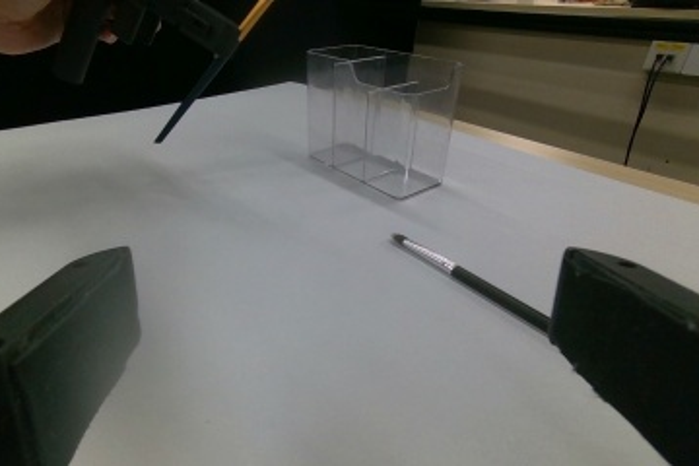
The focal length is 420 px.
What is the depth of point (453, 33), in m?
1.54
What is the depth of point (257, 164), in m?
0.41
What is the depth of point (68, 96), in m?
0.83
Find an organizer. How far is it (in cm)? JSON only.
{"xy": [383, 92], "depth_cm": 31.6}
